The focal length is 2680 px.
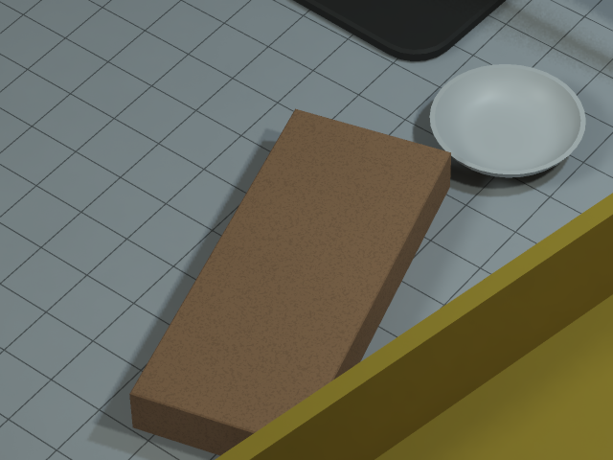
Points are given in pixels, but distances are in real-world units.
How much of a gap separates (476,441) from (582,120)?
0.24 meters

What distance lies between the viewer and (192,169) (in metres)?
1.60

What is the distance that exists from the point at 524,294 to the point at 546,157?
16.4 centimetres

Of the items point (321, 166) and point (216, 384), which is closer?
point (216, 384)

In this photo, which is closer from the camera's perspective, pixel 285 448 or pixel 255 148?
pixel 285 448

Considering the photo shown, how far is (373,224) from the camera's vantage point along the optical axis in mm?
1527

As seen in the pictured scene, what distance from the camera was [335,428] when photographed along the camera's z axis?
140.0 centimetres

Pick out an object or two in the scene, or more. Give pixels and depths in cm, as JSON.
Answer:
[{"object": "box", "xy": [292, 282], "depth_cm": 149.8}]

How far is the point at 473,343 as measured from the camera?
144.8 cm

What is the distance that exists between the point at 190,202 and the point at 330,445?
233 mm

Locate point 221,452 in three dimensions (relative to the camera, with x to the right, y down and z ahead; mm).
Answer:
(-46, 120, 1452)

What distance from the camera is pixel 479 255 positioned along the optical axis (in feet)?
5.09

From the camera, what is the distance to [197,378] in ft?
4.76

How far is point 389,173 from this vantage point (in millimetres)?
1554

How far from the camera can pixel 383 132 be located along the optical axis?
162.0 centimetres

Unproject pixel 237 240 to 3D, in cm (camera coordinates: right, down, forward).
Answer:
(-3.9, 0.6, 152.0)

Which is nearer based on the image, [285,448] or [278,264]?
[285,448]

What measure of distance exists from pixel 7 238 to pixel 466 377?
291 mm
